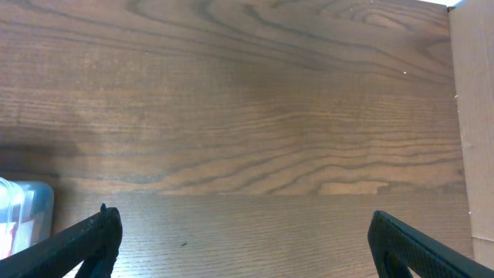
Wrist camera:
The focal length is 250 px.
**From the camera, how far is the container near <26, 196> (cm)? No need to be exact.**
Approximately 24 cm.

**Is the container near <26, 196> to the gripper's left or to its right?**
Left.

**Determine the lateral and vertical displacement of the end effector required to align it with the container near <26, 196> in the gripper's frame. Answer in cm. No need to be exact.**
Left by 21 cm / down by 8 cm.

